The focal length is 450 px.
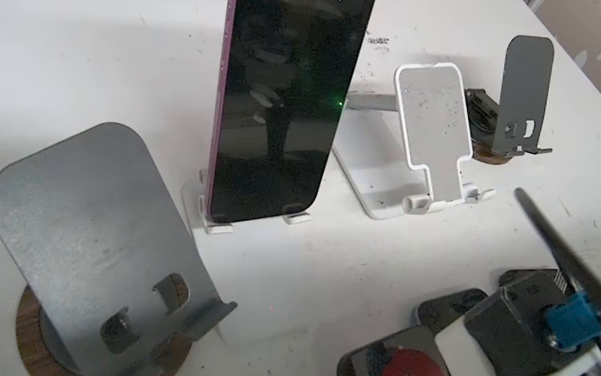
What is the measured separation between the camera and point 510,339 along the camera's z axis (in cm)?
17.3

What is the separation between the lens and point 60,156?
0.585ft

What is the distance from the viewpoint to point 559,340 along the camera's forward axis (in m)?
0.18

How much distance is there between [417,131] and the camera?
1.037 feet

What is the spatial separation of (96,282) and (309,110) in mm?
130

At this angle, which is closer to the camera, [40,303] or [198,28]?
[40,303]

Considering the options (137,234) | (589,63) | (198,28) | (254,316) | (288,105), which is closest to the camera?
(137,234)

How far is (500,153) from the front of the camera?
1.386 feet

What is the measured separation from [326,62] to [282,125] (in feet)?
0.12

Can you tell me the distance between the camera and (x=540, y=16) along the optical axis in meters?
0.78

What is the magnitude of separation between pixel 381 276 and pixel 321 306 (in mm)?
57

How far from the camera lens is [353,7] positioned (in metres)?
0.22

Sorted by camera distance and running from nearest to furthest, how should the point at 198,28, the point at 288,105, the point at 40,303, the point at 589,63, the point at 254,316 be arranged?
the point at 40,303 → the point at 288,105 → the point at 254,316 → the point at 198,28 → the point at 589,63

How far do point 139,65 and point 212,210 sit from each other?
0.567 feet

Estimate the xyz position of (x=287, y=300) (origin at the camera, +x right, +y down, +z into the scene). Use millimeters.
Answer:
(-9, 68, 287)

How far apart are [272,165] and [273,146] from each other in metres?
0.01

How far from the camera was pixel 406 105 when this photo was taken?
1.025 feet

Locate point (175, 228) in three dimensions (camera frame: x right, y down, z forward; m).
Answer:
(-0.060, 0.018, 0.209)

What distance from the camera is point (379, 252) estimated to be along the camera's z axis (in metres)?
0.34

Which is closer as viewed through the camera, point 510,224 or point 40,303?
point 40,303

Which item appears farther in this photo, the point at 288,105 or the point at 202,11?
the point at 202,11

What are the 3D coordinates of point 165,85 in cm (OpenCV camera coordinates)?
(-10.9, -7.6, 35.9)

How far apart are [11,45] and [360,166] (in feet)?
0.92
